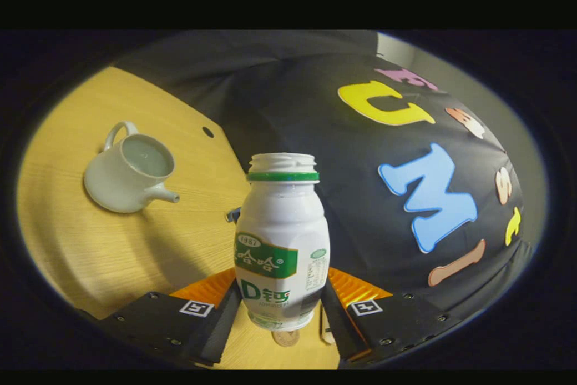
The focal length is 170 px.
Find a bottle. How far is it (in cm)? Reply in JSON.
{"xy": [282, 245], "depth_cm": 8.1}
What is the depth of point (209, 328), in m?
0.056
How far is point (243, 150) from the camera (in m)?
0.542
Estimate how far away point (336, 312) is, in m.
0.078
